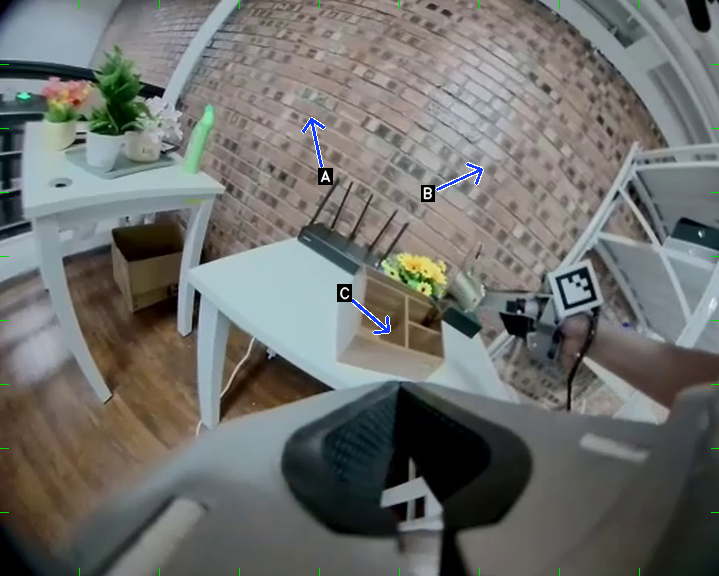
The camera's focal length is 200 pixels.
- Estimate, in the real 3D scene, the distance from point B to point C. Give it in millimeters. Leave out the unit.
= 691
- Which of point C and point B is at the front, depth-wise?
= point C
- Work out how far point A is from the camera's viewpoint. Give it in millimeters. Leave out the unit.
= 687
